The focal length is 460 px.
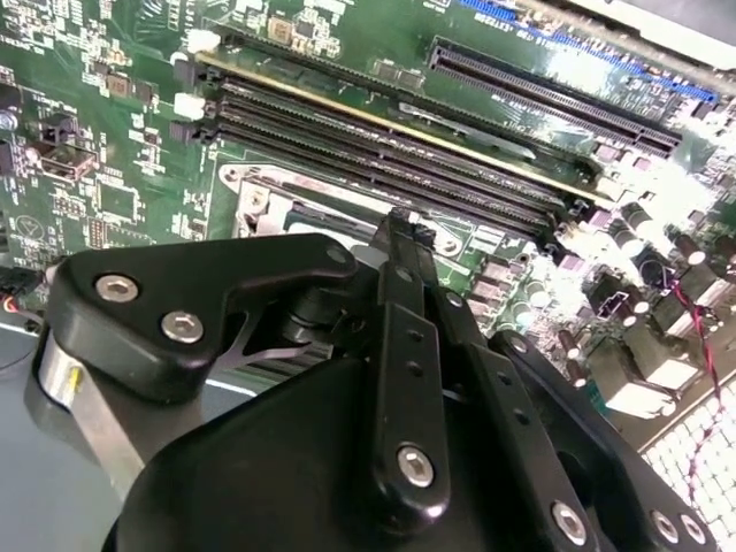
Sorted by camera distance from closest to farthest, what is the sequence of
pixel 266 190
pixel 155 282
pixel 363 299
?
pixel 155 282, pixel 363 299, pixel 266 190

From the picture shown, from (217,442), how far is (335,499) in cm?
1.7

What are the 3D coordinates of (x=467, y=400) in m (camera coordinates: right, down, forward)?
(0.020, 0.025, 0.091)

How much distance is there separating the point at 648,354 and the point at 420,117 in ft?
0.474

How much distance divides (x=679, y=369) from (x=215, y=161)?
0.678 ft

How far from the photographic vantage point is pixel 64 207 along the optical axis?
0.644 ft

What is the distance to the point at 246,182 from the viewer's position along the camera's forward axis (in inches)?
6.95

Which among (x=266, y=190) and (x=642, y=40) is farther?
(x=266, y=190)

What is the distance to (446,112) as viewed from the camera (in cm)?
16.0

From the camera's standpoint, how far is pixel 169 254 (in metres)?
0.084

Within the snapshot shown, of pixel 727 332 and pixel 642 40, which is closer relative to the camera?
pixel 642 40

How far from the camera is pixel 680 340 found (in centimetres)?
19.3

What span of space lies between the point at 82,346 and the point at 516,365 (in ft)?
0.299

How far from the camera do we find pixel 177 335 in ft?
0.226

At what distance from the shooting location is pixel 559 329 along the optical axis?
215 millimetres

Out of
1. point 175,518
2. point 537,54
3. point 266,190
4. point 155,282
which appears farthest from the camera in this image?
point 266,190

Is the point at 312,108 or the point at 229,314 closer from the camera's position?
the point at 229,314

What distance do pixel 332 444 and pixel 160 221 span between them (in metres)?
0.160

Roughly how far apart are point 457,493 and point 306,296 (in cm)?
5.3

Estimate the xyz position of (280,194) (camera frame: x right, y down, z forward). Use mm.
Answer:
(-34, -31, 179)

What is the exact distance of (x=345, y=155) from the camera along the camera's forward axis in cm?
17.3

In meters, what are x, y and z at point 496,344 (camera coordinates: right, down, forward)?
(0.034, 0.018, 0.118)

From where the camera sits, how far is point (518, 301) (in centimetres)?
20.7
